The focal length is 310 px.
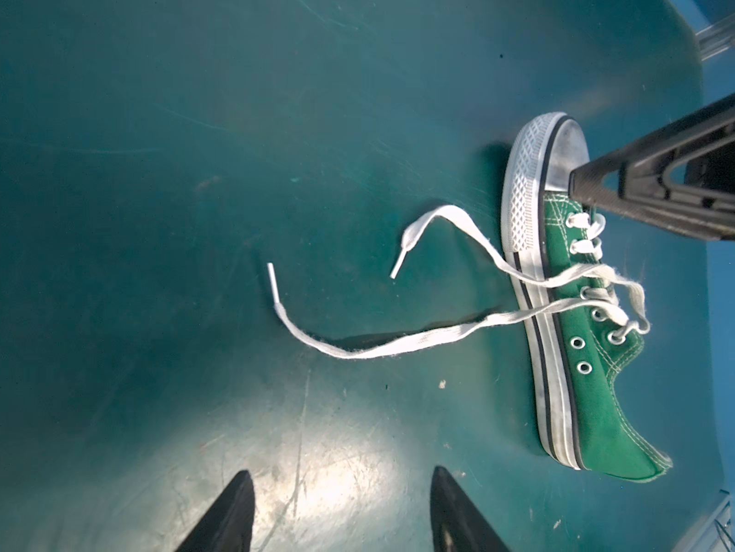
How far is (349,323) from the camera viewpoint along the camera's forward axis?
0.547 ft

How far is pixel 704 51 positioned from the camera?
57.5 centimetres

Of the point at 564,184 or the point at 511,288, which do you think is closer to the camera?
the point at 564,184

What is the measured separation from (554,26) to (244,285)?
0.352m

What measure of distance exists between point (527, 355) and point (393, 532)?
162 mm

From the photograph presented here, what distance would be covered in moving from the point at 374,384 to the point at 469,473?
10.5cm

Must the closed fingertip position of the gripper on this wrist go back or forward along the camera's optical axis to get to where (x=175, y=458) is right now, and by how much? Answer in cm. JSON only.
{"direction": "forward", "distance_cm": 2.6}

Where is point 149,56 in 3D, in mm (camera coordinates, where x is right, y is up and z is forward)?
(-89, 83, 123)

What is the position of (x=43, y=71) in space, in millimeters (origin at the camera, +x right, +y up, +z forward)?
(-115, 68, 104)

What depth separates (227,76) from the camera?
140 mm

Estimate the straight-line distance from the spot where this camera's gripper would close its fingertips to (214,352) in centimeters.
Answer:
7.3

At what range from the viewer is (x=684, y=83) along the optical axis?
20.27 inches

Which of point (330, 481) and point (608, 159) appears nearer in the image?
point (330, 481)

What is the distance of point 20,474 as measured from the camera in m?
0.090

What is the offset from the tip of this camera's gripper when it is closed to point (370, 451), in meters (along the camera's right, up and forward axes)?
(0.011, -0.036, 0.079)

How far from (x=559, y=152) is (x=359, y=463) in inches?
8.92

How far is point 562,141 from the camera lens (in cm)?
22.7

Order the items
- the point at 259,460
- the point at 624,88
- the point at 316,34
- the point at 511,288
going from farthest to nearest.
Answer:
the point at 624,88 > the point at 511,288 > the point at 316,34 > the point at 259,460

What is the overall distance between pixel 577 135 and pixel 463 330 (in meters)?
0.153

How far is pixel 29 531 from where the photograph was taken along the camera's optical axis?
3.53 inches

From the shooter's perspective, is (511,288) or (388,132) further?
(511,288)

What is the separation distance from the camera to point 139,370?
0.111 m

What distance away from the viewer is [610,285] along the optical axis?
23.7 centimetres

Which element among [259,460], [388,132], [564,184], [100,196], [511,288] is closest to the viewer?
[100,196]

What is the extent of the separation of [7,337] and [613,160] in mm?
275

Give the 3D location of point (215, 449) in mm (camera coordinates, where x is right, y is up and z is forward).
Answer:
(-66, -71, 125)

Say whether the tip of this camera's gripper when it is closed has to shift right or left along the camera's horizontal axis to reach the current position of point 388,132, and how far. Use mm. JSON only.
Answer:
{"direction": "right", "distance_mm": 21}
